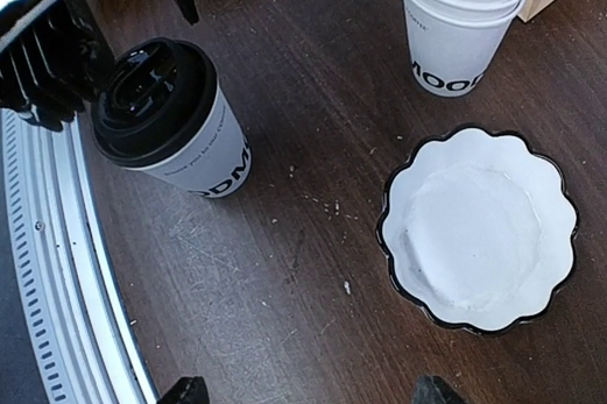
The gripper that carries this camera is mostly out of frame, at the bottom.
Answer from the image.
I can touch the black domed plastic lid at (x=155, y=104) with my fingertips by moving 3.3 in left, 1.9 in up and 5.7 in forward.
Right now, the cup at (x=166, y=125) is 6.4 in from the gripper tips.
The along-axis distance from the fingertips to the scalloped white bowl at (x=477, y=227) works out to 6.8 in.
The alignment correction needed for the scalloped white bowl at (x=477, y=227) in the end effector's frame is 4.9 in right and 1.8 in down.
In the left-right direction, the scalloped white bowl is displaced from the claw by 4.9 in right.
